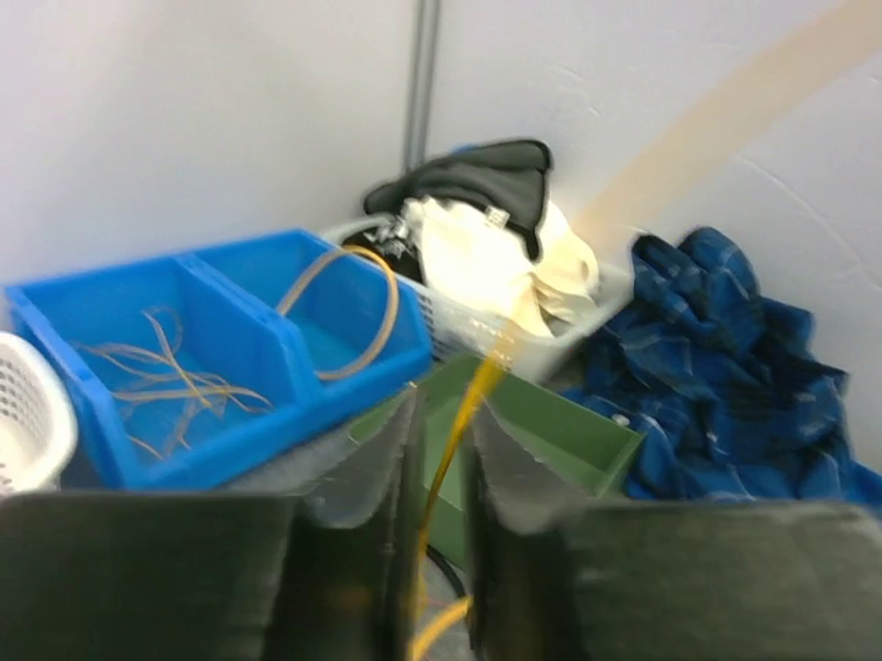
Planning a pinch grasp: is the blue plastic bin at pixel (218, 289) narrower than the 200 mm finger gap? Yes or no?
No.
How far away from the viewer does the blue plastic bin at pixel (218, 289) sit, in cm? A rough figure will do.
50 cm.
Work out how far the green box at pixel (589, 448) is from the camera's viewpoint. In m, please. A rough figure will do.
0.52 m.
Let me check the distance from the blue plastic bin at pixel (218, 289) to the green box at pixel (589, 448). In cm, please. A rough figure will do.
38 cm.
